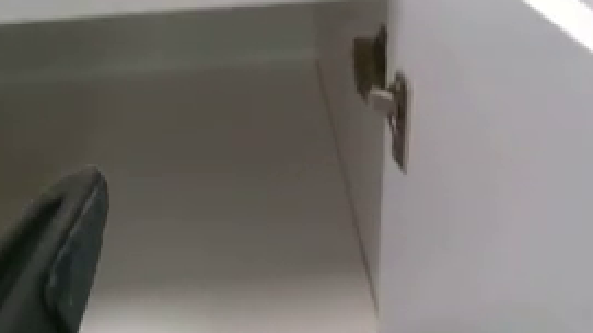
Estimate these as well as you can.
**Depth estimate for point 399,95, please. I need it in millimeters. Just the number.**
400

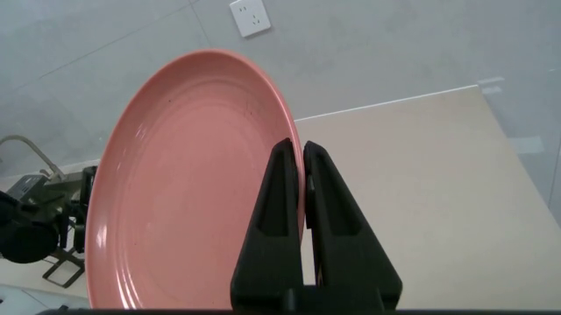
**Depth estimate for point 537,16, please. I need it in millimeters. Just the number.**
546

